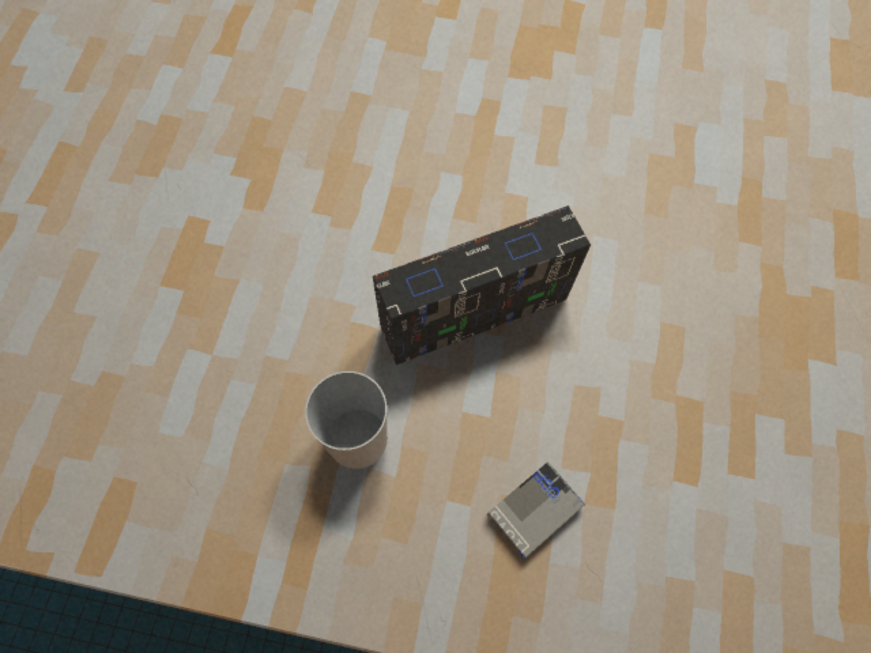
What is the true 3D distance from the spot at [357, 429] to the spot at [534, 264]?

21.8cm

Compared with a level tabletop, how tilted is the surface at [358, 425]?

0°

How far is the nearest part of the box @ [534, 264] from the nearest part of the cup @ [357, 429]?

4.6cm

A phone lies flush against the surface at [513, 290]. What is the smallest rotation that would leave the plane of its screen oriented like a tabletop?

90°

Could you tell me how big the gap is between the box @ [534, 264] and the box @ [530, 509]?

13.9cm

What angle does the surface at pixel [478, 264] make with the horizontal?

0°

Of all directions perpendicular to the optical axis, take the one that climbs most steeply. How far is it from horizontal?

23°

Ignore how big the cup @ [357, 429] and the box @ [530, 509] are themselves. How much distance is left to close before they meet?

10.6cm

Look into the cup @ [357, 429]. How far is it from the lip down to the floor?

9.3cm

